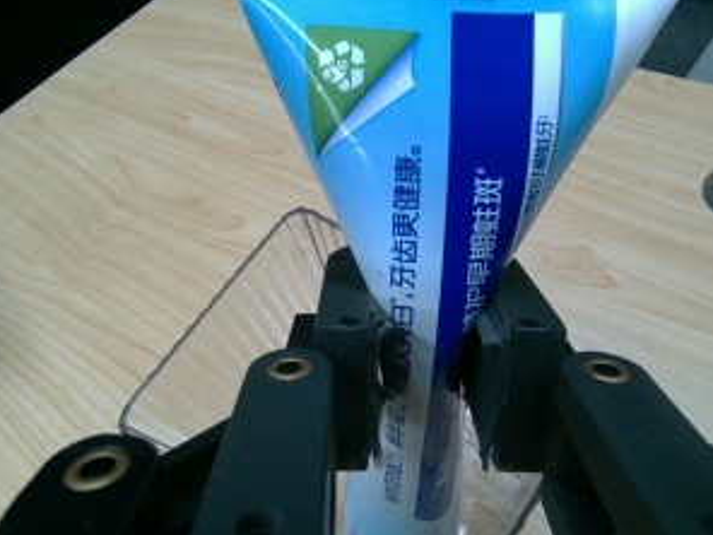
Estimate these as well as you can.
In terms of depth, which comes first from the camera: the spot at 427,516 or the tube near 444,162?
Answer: the tube near 444,162
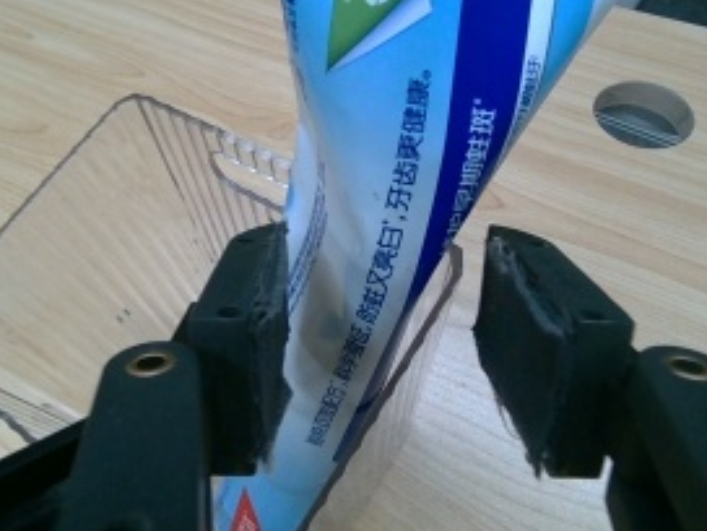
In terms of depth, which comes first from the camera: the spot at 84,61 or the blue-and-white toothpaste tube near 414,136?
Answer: the blue-and-white toothpaste tube near 414,136
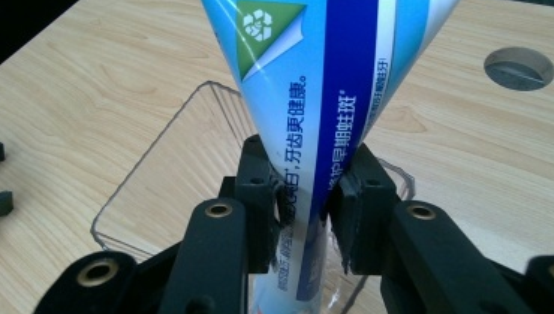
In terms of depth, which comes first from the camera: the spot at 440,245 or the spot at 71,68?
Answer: the spot at 440,245
